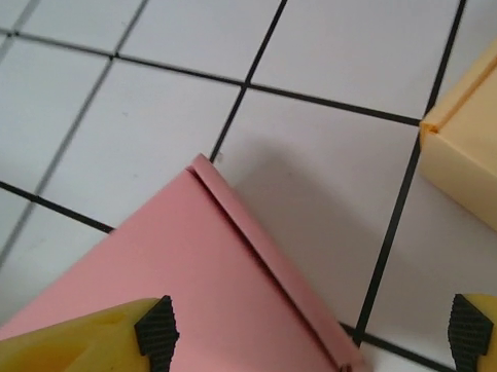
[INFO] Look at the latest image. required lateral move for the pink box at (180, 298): Left.
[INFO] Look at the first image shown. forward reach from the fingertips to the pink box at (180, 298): 4.6 centimetres.
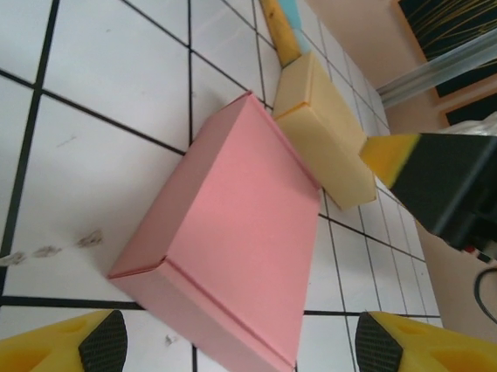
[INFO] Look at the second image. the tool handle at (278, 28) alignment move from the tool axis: Right by 4.7 centimetres / up by 7.4 centimetres.
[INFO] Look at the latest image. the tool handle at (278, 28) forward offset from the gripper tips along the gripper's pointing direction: 38.0 centimetres.
